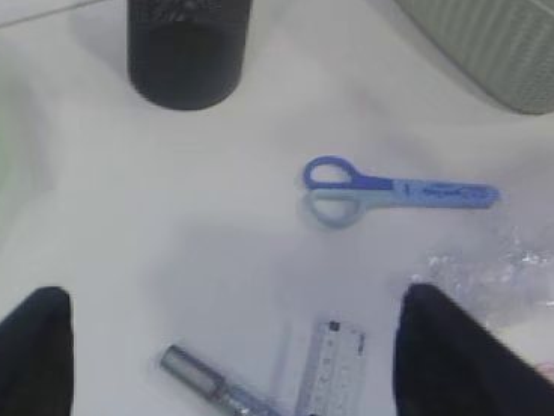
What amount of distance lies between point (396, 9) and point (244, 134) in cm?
18.1

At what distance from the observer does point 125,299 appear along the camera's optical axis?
15.99 inches

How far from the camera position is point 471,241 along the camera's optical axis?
461mm

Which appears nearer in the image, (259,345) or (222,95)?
(259,345)

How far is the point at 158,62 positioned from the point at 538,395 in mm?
402

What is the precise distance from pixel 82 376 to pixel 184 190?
0.415 ft

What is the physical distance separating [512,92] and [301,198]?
0.556ft

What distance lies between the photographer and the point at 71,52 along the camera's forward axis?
501 mm

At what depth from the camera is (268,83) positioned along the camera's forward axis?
0.512 metres

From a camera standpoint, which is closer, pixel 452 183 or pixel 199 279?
pixel 199 279

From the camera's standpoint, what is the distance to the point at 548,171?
0.503 meters

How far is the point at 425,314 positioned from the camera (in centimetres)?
11.0

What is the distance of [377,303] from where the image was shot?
428mm

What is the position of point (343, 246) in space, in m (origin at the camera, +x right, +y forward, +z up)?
(0.039, 0.447, -0.022)

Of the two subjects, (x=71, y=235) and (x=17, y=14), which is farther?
(x=17, y=14)

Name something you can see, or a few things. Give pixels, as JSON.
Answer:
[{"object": "black mesh pen holder", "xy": [191, 3]}]

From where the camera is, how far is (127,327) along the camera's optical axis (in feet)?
1.303

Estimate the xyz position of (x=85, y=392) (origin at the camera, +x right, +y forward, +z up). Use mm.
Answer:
(-96, 375, -92)
